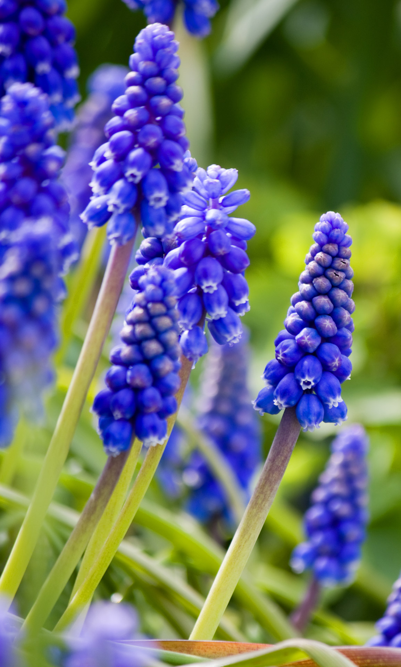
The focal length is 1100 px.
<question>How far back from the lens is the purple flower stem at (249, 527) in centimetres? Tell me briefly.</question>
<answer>It's about 22.3cm away.</answer>
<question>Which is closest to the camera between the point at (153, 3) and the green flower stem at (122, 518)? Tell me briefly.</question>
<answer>That's the green flower stem at (122, 518).</answer>
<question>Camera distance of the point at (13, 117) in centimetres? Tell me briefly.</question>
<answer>The point at (13, 117) sits about 20.1cm away.</answer>
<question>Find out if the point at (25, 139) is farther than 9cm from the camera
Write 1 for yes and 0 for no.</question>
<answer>1</answer>
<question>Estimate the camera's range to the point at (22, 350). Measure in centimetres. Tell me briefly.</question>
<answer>About 18.1cm.</answer>
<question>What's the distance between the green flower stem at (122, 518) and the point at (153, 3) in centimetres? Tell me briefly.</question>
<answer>I'd say 14.3cm.</answer>
